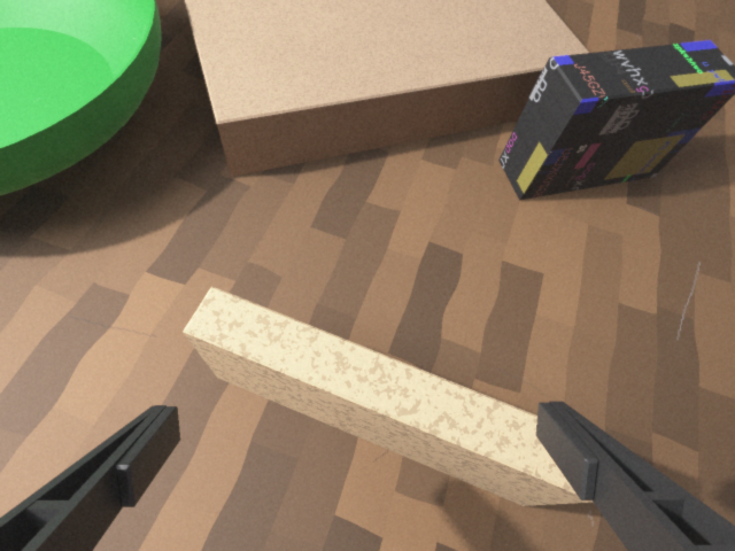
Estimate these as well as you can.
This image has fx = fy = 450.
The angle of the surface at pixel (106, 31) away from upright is 60°.
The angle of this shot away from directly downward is 29°.
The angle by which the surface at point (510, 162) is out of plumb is 0°.
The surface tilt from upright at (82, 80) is 90°.
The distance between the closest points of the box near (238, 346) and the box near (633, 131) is 116 millimeters.
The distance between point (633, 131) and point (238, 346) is 185 millimeters.
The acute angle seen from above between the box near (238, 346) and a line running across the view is 21°.
